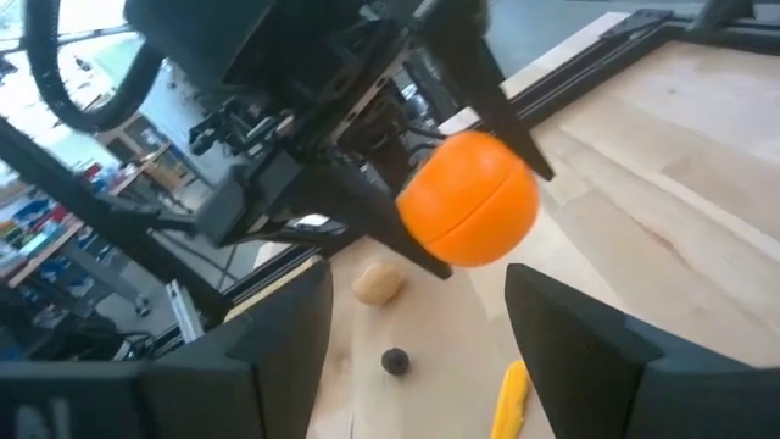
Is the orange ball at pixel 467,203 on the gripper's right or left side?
right
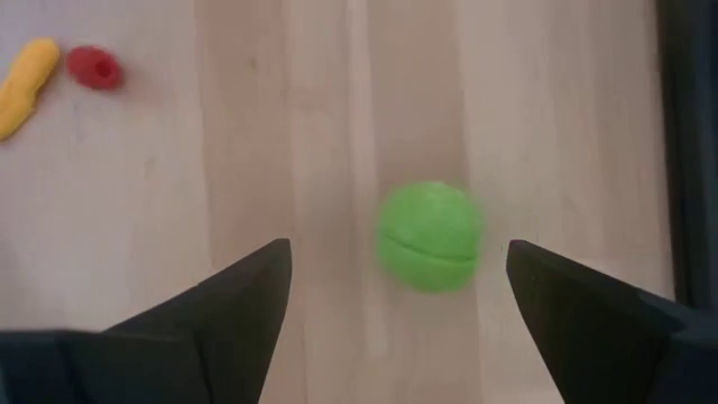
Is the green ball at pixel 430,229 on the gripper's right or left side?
right
